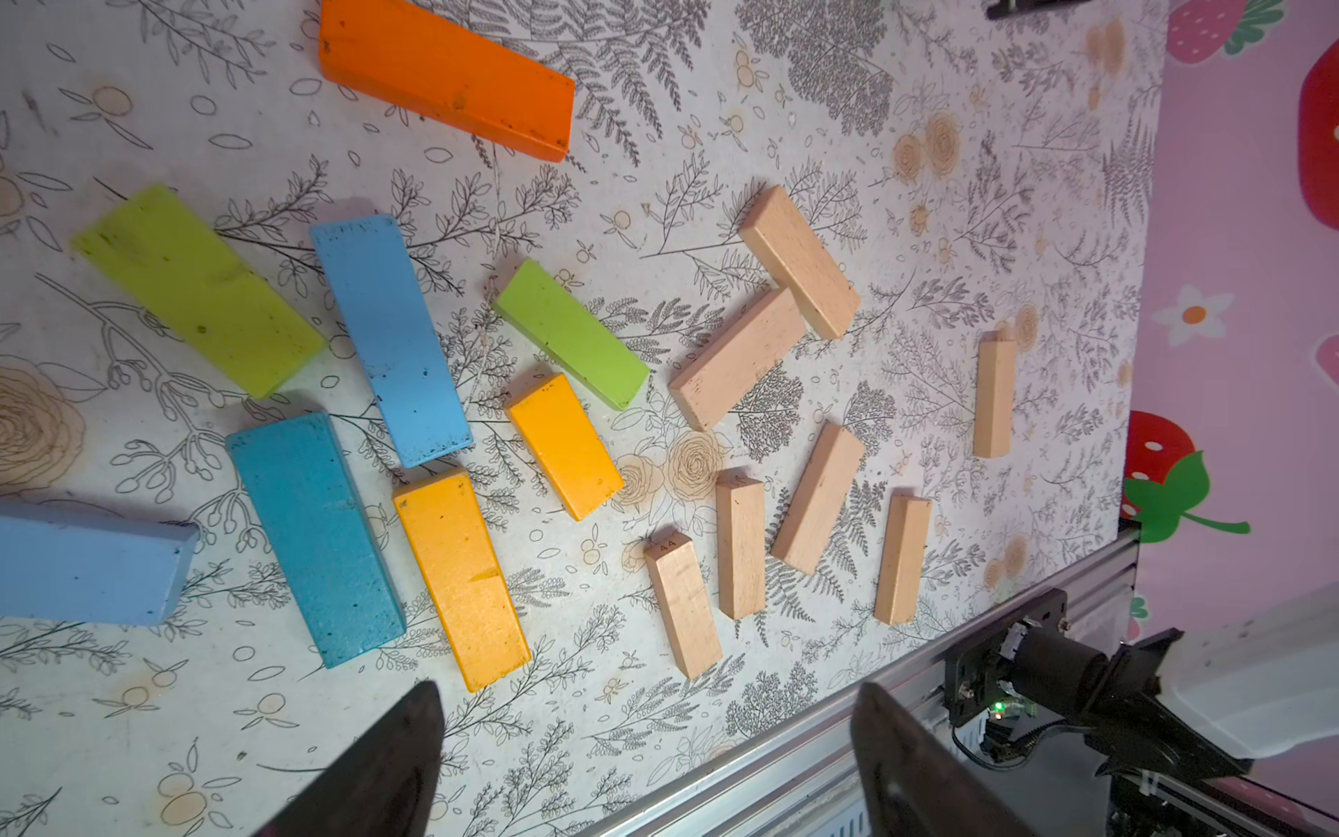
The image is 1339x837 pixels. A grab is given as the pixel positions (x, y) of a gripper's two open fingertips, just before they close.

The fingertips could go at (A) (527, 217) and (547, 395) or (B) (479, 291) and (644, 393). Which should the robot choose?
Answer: B

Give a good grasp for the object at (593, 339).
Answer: [[479, 289], [645, 392]]

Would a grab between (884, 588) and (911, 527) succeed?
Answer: No

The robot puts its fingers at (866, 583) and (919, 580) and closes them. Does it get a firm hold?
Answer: Yes

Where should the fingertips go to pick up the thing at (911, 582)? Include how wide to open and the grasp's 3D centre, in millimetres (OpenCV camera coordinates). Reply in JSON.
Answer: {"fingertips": [[865, 569], [922, 578]], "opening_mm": 71, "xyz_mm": [186, 100, 357]}

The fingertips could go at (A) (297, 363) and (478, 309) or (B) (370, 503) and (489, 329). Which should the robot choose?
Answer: A

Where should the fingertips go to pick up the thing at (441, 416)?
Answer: [[328, 366], [462, 329]]

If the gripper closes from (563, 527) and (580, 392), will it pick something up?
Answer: No

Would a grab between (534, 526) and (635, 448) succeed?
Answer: Yes

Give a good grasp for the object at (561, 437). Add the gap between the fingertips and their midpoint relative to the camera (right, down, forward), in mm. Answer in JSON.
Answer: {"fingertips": [[501, 456], [614, 431]], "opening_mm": 55, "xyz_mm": [-44, 4, 224]}

